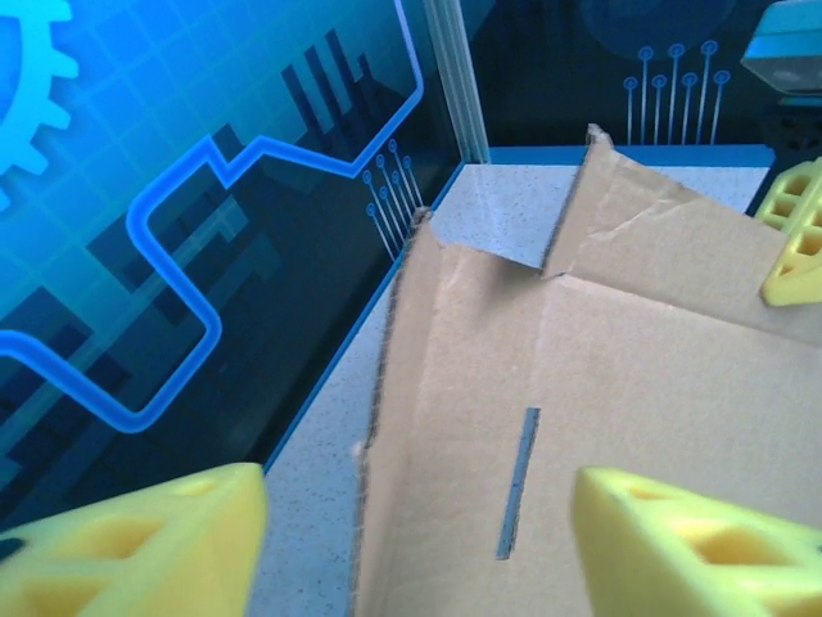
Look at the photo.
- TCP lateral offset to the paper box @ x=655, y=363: right 10.2 cm
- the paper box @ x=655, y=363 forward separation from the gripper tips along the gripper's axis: 11.4 cm
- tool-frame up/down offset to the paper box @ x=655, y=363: down 4.5 cm
